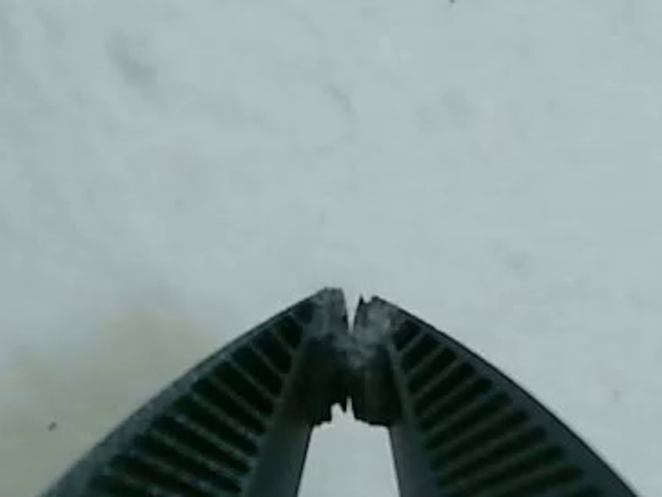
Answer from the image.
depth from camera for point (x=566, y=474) ~9.3 centimeters
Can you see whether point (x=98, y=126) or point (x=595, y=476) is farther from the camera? point (x=98, y=126)
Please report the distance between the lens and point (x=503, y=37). ~23.3 centimeters
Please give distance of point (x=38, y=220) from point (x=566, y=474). ~15.5 centimeters
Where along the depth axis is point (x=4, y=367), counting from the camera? ~20.3 centimeters
